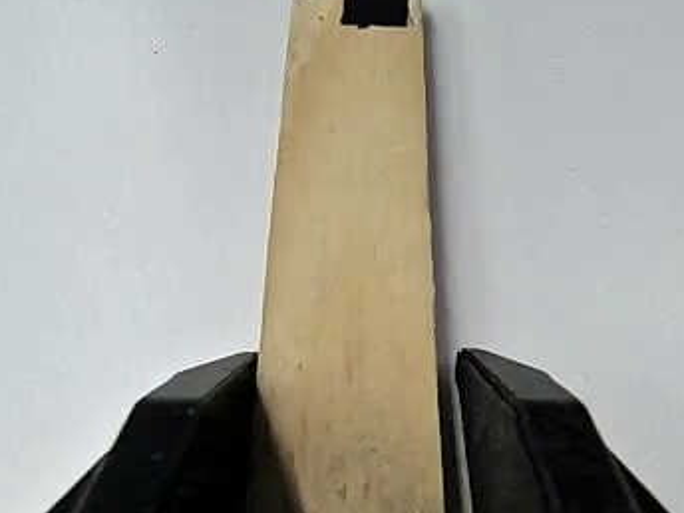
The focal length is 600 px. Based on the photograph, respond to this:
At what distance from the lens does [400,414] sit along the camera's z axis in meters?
0.083

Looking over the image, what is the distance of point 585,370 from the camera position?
0.337 ft

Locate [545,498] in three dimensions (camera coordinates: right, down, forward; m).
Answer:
(0.021, 0.025, 0.058)

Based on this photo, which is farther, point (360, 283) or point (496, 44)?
point (496, 44)

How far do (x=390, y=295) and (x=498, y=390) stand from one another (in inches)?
1.00

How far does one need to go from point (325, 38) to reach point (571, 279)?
0.066 meters

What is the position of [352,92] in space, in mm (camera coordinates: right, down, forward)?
(2, -30, 116)

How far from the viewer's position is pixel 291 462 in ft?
0.265

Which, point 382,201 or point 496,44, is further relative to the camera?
point 496,44

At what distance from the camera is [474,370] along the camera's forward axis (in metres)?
0.085

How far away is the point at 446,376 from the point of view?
107 mm

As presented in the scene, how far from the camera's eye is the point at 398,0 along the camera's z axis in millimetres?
126

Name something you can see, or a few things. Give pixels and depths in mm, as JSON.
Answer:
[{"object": "thin crossbar", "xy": [352, 197], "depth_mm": 105}]

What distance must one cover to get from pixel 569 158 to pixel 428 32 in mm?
45

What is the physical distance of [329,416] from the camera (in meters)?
0.084

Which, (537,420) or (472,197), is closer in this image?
(537,420)

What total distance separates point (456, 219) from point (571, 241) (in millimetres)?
23

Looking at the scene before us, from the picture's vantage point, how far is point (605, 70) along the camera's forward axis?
13.6cm
